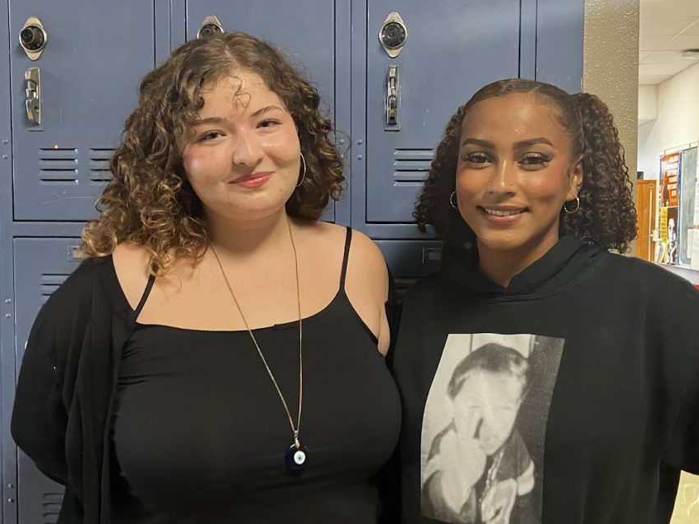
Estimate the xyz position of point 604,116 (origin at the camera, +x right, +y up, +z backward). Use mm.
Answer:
(464, 264, -1245)

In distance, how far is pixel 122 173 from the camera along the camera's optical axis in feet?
4.32

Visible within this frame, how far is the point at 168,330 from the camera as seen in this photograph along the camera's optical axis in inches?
46.2

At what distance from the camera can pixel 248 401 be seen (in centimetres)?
113

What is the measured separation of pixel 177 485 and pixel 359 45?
1111 millimetres

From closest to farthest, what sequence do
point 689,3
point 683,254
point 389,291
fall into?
1. point 389,291
2. point 689,3
3. point 683,254

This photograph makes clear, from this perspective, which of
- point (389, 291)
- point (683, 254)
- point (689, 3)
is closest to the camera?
point (389, 291)

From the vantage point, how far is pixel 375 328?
4.34 feet

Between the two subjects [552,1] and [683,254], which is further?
[683,254]

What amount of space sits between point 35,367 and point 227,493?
0.44m

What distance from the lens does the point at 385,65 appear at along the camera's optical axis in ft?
5.55

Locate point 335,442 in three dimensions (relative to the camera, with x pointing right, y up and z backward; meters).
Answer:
(-0.02, -0.30, -1.14)

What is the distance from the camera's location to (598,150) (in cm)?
122

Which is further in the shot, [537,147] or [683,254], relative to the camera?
[683,254]

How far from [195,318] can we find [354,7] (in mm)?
920

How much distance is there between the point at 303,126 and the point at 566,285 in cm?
59

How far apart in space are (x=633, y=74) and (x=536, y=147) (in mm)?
716

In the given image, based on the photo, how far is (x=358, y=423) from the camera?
3.80 feet

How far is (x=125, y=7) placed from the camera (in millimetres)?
1737

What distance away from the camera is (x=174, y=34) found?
173 centimetres

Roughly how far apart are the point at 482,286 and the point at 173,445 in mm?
586

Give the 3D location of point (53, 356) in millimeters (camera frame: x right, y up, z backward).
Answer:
(-522, -168, -1226)

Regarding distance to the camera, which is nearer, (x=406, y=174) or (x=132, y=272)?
(x=132, y=272)
